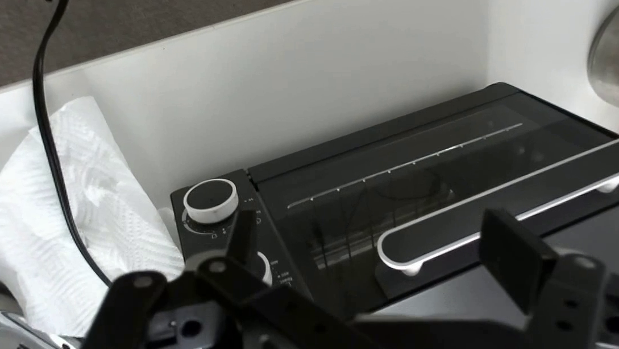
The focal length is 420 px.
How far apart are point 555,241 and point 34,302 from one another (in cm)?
40.6

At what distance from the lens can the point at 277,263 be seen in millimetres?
291

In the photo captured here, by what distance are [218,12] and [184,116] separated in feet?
2.481

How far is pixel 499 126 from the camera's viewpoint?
39.4 centimetres

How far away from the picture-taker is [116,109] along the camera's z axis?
34.2 cm

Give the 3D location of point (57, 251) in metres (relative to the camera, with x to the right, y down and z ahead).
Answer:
(-0.224, 0.068, 0.360)

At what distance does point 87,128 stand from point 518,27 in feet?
1.420

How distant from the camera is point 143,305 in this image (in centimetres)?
9.6

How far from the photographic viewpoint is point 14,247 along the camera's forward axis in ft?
1.076

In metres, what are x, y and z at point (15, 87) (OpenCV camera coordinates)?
(-0.224, -0.066, 0.308)

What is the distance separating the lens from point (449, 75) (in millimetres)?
450

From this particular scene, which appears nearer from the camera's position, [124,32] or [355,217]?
[355,217]

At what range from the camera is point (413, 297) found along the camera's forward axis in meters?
0.257

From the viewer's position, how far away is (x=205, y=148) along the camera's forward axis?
1.264 feet

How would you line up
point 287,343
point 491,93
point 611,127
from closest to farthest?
point 287,343, point 491,93, point 611,127

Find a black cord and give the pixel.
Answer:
(51,157)

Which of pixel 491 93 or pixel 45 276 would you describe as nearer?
pixel 45 276

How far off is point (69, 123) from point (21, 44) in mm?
805
